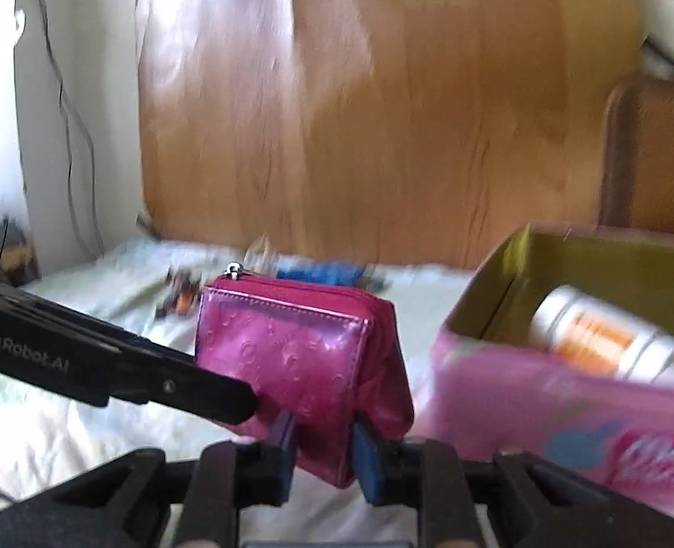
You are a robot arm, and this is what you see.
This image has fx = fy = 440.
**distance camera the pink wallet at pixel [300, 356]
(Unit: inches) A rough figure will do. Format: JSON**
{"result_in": 6}

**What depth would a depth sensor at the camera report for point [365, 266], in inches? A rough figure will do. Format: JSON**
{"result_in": 23}

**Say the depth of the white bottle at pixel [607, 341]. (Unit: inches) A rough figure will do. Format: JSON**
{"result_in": 9}

